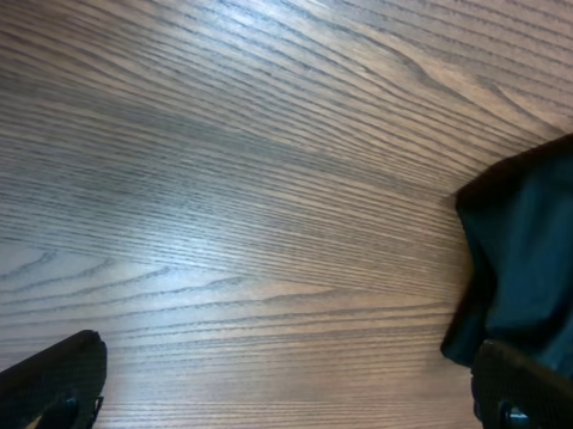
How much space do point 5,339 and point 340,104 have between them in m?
0.240

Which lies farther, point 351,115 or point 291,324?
point 291,324

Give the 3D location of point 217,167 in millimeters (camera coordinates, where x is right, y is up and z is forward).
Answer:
(-38, 26, 215)

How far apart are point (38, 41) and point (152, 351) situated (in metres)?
0.195

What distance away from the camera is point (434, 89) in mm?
226

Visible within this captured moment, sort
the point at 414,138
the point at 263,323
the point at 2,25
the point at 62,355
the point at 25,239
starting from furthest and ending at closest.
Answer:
the point at 263,323
the point at 414,138
the point at 25,239
the point at 2,25
the point at 62,355

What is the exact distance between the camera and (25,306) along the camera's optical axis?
22.4 cm

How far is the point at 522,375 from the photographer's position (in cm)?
7.5

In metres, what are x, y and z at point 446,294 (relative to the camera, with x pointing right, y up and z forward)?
(0.132, -0.066, 0.317)

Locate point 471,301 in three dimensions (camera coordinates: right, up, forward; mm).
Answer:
(158, -74, 326)

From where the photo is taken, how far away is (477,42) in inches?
8.65

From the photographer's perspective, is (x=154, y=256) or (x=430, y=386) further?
(x=430, y=386)

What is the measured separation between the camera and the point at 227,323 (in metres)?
0.270

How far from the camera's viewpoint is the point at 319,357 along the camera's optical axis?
0.313 metres

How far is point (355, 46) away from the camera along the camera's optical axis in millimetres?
203

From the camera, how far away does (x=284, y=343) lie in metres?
0.294

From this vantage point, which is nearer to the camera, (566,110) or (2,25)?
(2,25)

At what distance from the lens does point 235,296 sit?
260 mm

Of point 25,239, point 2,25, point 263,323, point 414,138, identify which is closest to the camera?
point 2,25

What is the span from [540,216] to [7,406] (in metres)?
0.309

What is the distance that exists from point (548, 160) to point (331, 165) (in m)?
0.159

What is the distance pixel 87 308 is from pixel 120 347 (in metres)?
0.038

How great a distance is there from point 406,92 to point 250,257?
0.448 ft
